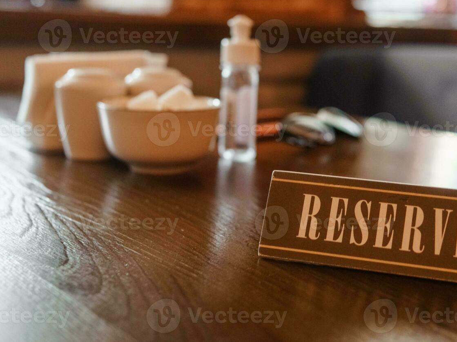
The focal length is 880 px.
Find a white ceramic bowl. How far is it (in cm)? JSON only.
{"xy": [158, 135], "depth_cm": 65.6}
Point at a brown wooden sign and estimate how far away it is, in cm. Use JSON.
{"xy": [407, 230], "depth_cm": 50.1}
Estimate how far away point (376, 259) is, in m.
0.497
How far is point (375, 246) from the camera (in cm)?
50.0
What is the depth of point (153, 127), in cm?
65.2
